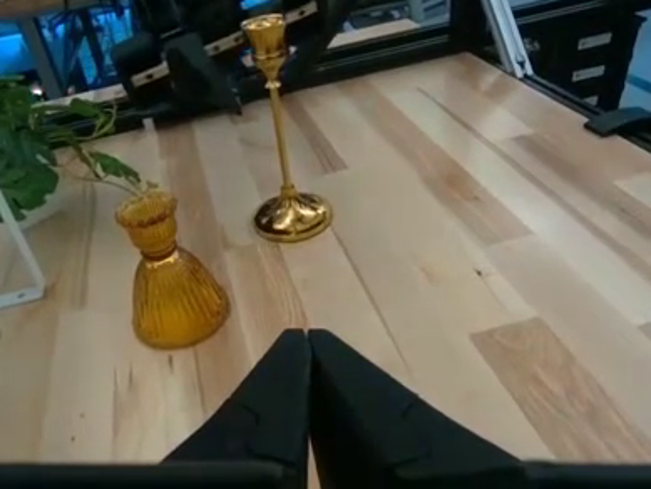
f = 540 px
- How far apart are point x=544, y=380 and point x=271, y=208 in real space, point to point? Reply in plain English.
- The vector from point x=544, y=380 to point x=271, y=208 has a length of 0.248 meters.
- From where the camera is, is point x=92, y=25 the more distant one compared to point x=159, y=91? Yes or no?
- yes
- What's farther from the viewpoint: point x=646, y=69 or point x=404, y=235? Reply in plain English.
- Between point x=646, y=69 and point x=404, y=235, the greater distance from the camera belongs to point x=646, y=69.
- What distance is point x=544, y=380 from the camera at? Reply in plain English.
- Point x=544, y=380 appears at a camera distance of 0.317 meters.
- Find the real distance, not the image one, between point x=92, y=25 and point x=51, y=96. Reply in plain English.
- The estimated distance from point x=51, y=96 to point x=92, y=25 is 1.099 meters.
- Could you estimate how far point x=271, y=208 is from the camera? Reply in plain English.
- From the lens, point x=271, y=208 is about 0.464 meters away.
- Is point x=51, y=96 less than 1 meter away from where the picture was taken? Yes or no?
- no
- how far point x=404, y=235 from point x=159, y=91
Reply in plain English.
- Point x=159, y=91 lies at a distance from point x=404, y=235 of about 0.239 meters.
